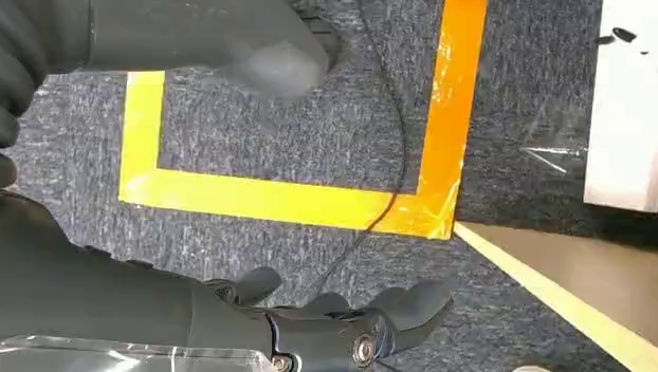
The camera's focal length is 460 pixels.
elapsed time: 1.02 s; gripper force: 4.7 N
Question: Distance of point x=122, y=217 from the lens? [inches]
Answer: 30.2 inches

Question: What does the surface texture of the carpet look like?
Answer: It has a rough, mottled texture with fine dark and light flecks.

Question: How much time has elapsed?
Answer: The elapsed time is 1.02 s.

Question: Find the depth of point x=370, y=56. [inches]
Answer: 27.9 inches

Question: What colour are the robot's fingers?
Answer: Dark grey or black.

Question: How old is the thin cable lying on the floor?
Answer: Can't tell from the photo.

